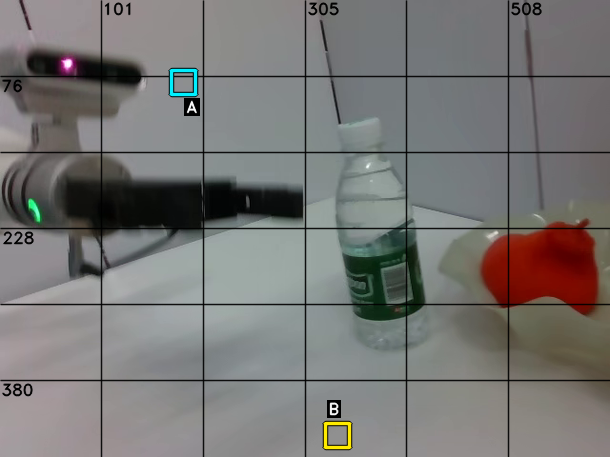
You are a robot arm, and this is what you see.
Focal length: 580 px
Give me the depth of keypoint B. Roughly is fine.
Around 37 cm
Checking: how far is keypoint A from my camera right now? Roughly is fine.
Around 82 cm
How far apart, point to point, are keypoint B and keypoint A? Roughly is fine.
Around 60 cm
